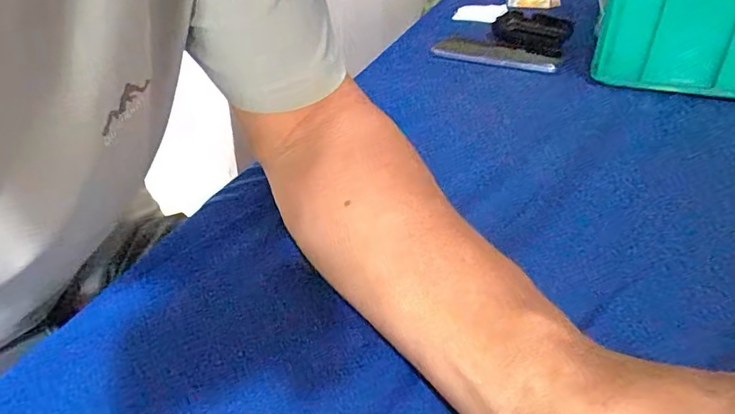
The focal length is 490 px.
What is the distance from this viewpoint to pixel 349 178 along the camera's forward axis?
0.882 feet

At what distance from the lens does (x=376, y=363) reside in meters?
0.244

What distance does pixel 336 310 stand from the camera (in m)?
0.268

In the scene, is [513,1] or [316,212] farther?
[513,1]

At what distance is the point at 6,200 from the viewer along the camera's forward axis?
0.654 feet

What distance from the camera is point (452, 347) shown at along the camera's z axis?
0.631 feet

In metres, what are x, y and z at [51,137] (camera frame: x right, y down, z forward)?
(-0.132, -0.029, 0.200)

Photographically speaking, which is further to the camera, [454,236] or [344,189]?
[344,189]

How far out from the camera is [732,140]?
0.484 meters

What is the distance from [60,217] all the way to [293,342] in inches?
5.18

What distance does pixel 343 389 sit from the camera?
0.248 meters

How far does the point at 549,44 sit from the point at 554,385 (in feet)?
2.140

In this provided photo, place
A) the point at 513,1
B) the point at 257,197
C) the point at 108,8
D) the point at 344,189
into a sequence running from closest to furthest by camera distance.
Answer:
the point at 108,8, the point at 344,189, the point at 257,197, the point at 513,1

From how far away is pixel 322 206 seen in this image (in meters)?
0.269

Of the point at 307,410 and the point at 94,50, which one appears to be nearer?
the point at 94,50

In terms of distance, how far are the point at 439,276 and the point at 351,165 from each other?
92mm

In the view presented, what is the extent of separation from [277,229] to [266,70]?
0.100 metres

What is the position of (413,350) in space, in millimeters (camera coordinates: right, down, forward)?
(20, 62, 213)

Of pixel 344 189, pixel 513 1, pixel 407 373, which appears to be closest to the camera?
pixel 407 373

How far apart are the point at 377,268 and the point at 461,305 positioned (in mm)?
48

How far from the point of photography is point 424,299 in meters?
0.208

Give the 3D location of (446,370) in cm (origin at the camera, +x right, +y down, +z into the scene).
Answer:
(3.1, 6.5, 19.6)
